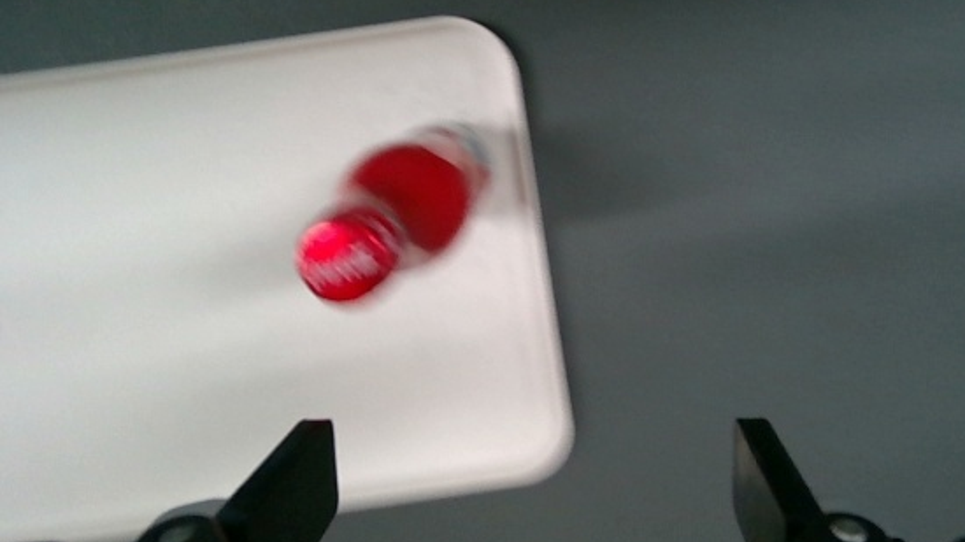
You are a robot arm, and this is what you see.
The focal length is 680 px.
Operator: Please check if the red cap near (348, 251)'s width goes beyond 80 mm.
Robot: Nope.
